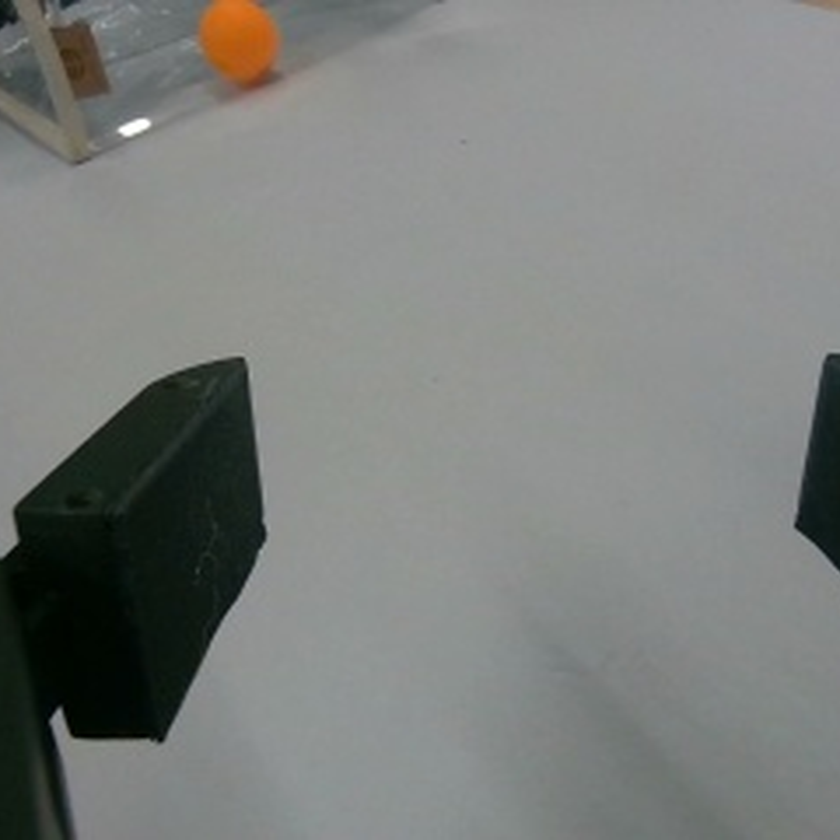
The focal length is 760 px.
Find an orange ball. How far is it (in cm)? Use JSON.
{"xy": [236, 61], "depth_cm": 39.7}
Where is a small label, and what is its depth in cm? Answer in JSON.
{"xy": [75, 36], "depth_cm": 35.1}
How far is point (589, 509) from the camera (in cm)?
19.3
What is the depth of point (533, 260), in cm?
26.9
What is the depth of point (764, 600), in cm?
16.9
